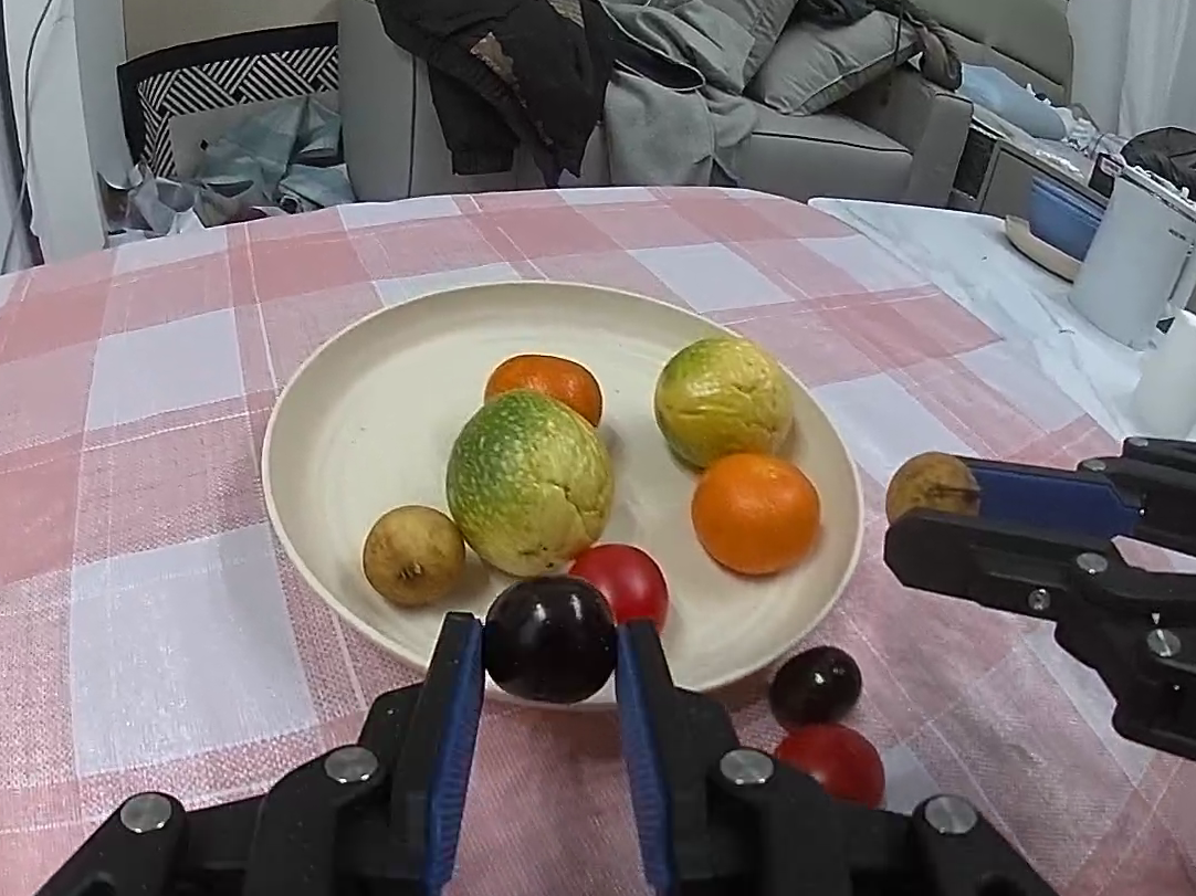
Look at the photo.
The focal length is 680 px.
Quick check: is the small brown fruit at (416, 541) too wide for fingers that open to 2 inches?
1) No 2) Yes
1
With the small brown fruit at (416, 541) as reference, select right or left: where is the red tomato at (619, 571) in the image?
1) left 2) right
2
The red tomato at (619, 571) is fixed in place; which horizontal direction should the cream plate at (360, 432) be shifted to reach it?
1) right 2) left
1
